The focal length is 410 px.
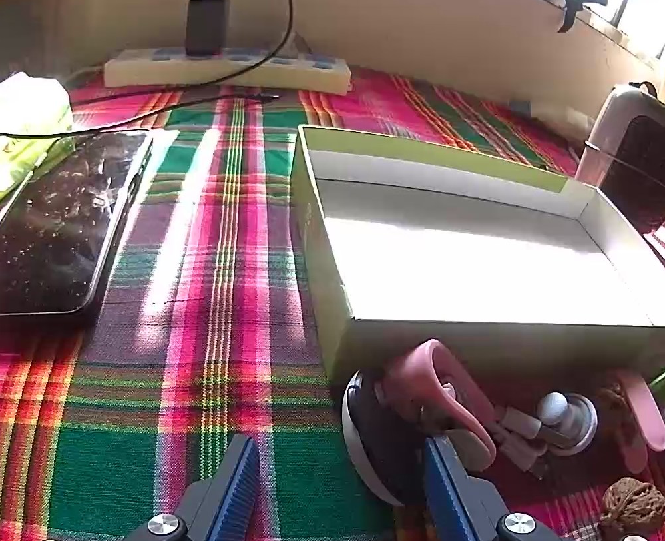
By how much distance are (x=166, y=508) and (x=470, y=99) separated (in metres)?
0.592

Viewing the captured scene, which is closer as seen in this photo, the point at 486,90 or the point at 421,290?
the point at 421,290

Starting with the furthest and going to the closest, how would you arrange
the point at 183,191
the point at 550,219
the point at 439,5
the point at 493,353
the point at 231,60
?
the point at 439,5
the point at 231,60
the point at 550,219
the point at 183,191
the point at 493,353

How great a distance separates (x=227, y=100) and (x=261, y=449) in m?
0.313

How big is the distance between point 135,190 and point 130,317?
0.303 feet

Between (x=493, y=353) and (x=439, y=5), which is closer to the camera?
(x=493, y=353)

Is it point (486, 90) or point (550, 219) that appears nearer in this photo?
point (550, 219)

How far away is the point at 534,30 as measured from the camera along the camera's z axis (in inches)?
19.03

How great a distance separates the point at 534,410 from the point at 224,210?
0.181 meters

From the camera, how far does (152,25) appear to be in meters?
0.422

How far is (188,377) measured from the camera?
0.136m

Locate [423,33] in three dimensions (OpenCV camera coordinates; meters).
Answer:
(0.120, -0.332, 0.490)

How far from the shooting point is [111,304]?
0.507ft

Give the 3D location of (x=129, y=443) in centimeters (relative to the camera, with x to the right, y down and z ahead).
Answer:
(-6.7, 5.4, 11.4)

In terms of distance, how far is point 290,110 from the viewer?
335 mm

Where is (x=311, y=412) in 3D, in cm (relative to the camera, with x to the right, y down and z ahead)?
(-0.8, 4.9, 13.6)

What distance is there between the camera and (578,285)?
230mm

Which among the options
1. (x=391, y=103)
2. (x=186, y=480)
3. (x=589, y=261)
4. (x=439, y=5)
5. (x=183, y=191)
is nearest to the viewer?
(x=186, y=480)

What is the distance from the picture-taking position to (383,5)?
1.506ft

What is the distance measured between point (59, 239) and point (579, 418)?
237mm

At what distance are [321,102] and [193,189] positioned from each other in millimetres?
201

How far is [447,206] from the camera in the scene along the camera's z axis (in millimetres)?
259

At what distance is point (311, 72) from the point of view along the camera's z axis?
381mm
